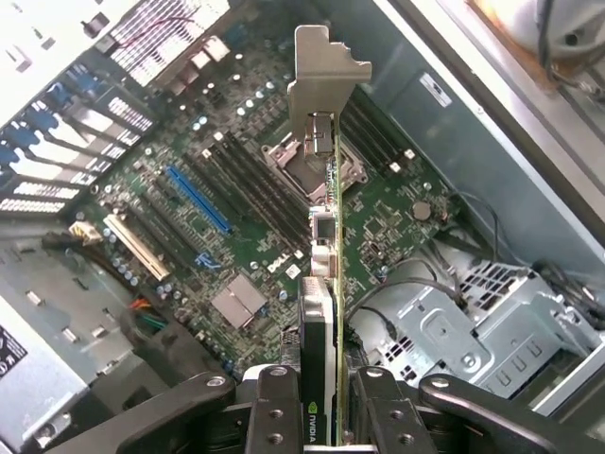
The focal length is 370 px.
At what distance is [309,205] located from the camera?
395mm

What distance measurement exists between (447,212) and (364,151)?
0.365ft

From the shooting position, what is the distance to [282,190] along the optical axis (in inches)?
15.53

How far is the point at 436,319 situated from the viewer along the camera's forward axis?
32.4 centimetres

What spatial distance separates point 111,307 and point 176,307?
0.222ft

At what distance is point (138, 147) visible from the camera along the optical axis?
1.293 ft

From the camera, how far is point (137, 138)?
38.3 cm

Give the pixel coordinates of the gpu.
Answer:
[323, 285]

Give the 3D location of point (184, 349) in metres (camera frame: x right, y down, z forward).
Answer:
(-0.107, 0.109, 0.341)

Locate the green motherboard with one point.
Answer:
(247, 228)

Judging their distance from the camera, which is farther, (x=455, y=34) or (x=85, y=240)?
(x=455, y=34)

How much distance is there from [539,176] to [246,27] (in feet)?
1.03

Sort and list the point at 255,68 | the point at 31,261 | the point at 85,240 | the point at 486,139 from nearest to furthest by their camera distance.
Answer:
the point at 486,139 < the point at 31,261 < the point at 85,240 < the point at 255,68

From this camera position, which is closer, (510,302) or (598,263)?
(598,263)

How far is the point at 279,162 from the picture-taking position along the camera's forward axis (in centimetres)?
39.1

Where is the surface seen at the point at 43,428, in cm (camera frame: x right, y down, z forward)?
(-17.6, 13.5, 25.1)

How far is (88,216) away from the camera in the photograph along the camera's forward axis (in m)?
0.39

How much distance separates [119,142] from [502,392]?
0.43 metres

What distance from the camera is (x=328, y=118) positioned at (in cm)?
14.3
